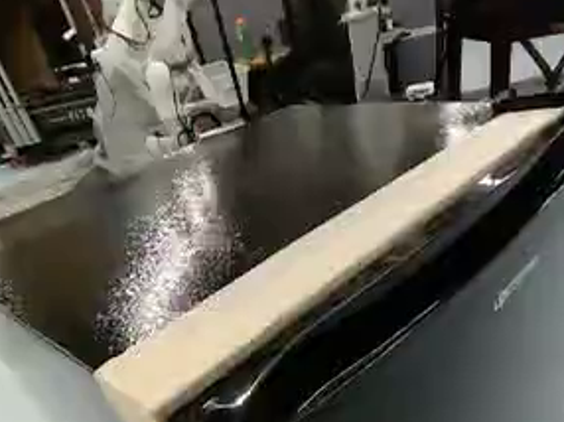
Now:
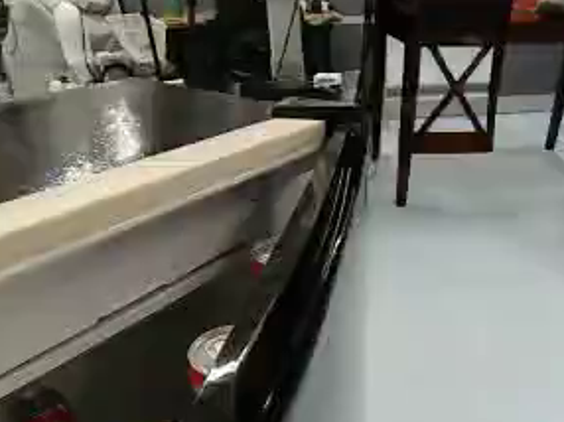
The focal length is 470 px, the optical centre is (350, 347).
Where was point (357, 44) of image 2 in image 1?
[430, 55]
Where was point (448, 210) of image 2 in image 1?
hidden
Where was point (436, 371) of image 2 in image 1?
out of view
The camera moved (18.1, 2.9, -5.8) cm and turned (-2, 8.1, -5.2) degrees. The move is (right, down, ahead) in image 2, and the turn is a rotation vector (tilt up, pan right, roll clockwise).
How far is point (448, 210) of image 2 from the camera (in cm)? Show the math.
In image 1: hidden, so can't triangulate
Depth ≈ 227.0 cm
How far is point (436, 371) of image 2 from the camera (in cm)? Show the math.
In image 1: out of view, so can't triangulate
Depth ≈ 136.0 cm
